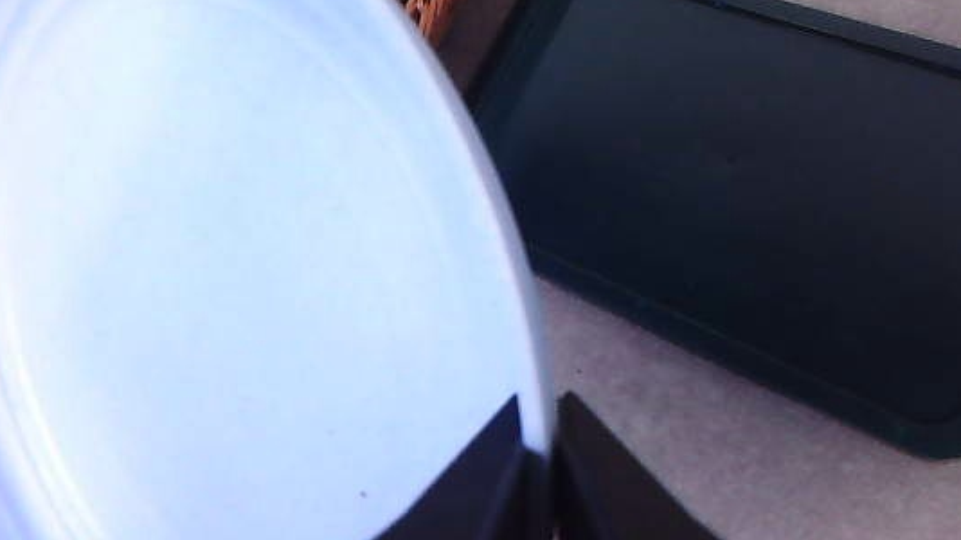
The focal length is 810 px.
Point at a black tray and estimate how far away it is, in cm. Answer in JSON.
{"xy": [839, 206], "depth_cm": 33.8}
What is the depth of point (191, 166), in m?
0.158
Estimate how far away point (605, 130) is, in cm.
38.1
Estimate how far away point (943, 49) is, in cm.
34.5
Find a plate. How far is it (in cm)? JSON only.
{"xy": [243, 297], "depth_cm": 15.7}
